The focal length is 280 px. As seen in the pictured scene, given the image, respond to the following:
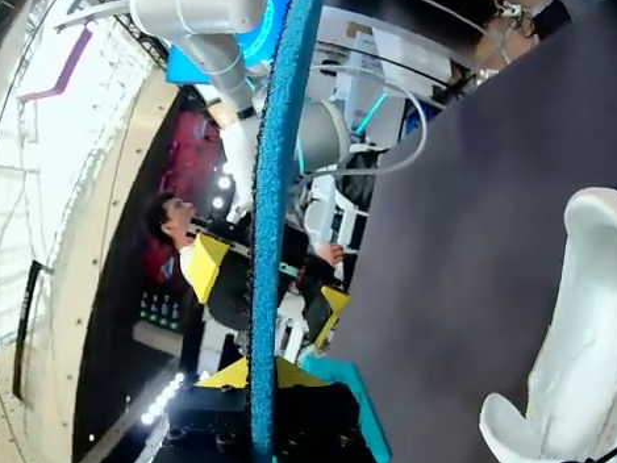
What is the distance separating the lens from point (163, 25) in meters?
0.263

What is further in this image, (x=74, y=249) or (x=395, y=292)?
(x=74, y=249)

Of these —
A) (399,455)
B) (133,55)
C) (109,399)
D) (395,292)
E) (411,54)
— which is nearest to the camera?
(399,455)

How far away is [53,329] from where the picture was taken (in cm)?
362.9

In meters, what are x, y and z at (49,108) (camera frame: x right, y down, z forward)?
(-4.065, -2.184, 2.705)

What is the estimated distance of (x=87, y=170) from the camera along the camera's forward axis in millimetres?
4241

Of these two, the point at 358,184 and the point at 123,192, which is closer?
the point at 358,184

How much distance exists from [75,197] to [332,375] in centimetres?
598.5

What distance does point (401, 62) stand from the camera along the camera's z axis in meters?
1.528

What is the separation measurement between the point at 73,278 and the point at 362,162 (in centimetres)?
573.4

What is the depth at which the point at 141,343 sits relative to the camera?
4807mm

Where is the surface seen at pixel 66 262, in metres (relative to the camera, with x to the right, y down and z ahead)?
(-4.831, 0.544, 4.019)

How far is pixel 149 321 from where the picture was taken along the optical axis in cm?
507.3

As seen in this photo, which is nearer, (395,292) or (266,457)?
(266,457)

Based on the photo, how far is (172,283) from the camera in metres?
5.333

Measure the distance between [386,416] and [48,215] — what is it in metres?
6.034

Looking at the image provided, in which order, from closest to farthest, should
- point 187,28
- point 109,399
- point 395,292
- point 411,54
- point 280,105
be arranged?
point 280,105
point 187,28
point 395,292
point 411,54
point 109,399

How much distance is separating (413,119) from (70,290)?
20.769ft

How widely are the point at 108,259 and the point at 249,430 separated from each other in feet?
19.940

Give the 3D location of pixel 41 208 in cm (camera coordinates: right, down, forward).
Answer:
(-490.7, -56.4, 339.2)

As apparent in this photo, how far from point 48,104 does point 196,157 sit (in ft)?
11.618

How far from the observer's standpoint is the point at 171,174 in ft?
18.311

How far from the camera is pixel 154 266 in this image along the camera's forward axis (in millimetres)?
5206
